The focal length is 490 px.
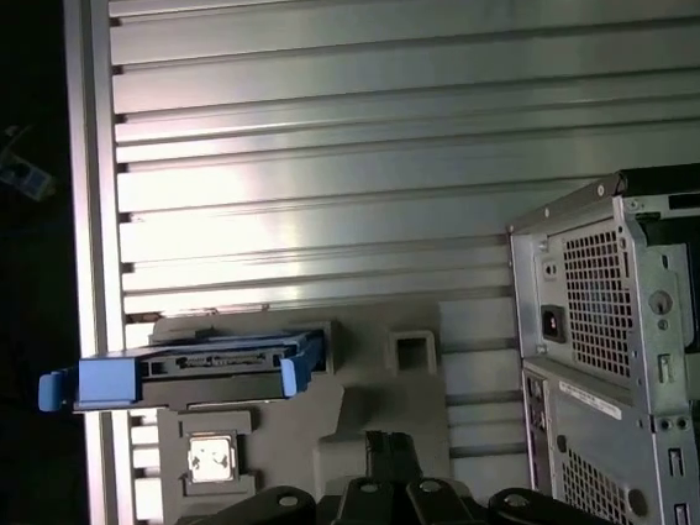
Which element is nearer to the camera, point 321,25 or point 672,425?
point 672,425

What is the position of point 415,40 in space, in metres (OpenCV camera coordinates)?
(0.052, -0.175, 0.386)

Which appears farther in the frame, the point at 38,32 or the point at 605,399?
the point at 38,32

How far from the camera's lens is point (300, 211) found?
38.2 centimetres

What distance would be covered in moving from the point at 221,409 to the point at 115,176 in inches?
7.96

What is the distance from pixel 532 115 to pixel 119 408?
0.34m

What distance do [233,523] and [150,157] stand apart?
0.35 metres

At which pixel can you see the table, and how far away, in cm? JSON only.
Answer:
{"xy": [331, 152], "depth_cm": 38.3}

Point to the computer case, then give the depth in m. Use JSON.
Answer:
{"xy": [590, 337], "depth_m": 0.277}

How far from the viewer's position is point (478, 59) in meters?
0.38

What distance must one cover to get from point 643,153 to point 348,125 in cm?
23.0

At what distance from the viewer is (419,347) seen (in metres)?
0.35

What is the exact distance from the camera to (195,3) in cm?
39.4

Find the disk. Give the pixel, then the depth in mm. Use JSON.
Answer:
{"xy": [196, 377], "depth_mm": 222}

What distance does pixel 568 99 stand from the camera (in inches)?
14.90

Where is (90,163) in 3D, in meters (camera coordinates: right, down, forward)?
(-0.207, -0.079, 0.391)

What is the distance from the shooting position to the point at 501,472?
1.194 ft

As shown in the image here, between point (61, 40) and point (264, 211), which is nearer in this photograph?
point (264, 211)

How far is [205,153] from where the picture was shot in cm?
38.7

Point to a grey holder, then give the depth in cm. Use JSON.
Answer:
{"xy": [373, 410], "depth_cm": 36.7}

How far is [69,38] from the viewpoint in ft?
1.29
